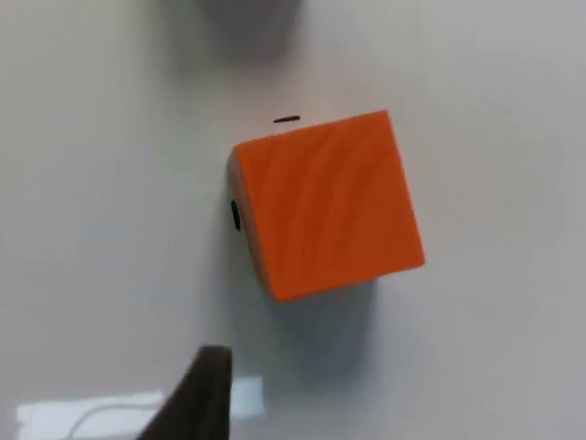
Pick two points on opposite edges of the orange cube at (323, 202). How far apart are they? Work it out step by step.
Actual span ~ 4.9 cm
Endpoints: (306, 128), (344, 285)
Span in pixels = sqrt((344 - 306)**2 + (285 - 128)**2) = 162 px
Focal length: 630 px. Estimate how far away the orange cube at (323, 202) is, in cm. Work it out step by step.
Distance from the camera = focal length * actual span / span in pixels = 630 * 4.9 / 162 = 19.1 cm
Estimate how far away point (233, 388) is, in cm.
24.1
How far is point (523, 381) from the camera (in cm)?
25.4
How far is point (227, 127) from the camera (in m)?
0.241
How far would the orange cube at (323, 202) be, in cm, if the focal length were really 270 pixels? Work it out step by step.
Distance from the camera = focal length * actual span / span in pixels = 270 * 4.9 / 162 = 8.2 cm
